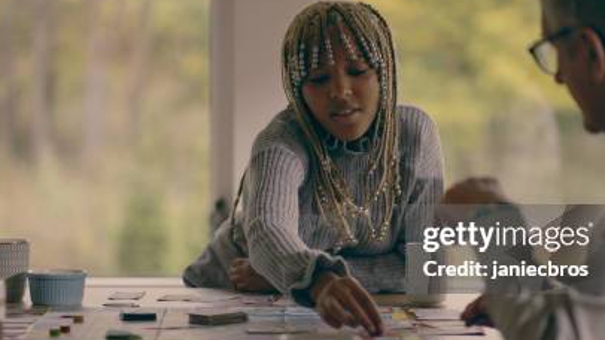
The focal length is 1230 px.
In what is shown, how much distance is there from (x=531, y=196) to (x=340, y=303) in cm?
180

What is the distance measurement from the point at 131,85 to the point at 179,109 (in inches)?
6.5

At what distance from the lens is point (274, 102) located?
3503mm

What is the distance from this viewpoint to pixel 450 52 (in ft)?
12.0

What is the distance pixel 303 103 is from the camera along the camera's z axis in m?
2.67

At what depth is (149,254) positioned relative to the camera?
373 centimetres

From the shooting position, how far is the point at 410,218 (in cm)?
271

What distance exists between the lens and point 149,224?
3.73m

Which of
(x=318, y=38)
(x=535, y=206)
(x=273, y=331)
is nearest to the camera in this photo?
(x=273, y=331)

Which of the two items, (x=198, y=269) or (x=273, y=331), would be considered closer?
(x=273, y=331)

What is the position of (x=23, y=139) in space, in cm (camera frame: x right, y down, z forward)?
(-83, -9, 368)

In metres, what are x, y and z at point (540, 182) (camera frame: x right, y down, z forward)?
(0.71, 0.04, 3.70)

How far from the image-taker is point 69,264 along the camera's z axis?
3.71m

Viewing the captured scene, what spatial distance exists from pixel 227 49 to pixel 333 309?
1.67 meters

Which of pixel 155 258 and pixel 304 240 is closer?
pixel 304 240

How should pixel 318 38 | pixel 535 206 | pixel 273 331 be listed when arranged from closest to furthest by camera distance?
pixel 273 331 < pixel 318 38 < pixel 535 206

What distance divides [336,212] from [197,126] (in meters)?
1.08

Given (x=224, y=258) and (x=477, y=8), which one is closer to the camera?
(x=224, y=258)

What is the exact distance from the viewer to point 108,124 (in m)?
3.69

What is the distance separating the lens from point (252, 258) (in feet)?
7.92

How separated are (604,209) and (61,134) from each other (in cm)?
194

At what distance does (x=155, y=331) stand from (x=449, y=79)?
183 centimetres

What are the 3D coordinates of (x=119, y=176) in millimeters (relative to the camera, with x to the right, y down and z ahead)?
(-548, 20, 3713)
